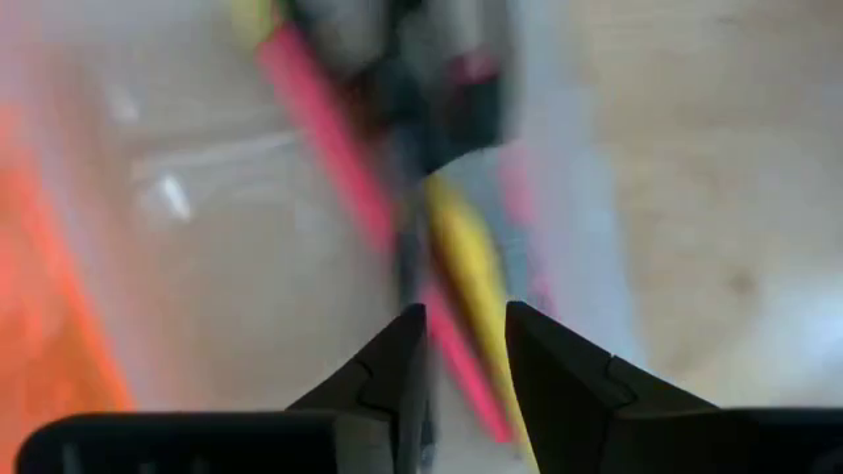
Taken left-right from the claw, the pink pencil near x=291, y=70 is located 2.0 inches to the left.
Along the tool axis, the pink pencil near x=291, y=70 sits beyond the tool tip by 1.6 inches.
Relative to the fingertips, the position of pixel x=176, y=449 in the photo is lower.
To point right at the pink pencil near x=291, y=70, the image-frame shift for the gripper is up.
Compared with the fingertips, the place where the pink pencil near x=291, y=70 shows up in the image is higher.
